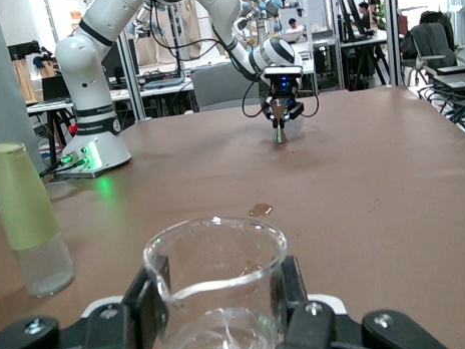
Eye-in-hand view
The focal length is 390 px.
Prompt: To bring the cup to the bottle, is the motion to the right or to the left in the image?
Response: left

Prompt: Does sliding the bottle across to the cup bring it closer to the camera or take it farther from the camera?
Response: closer

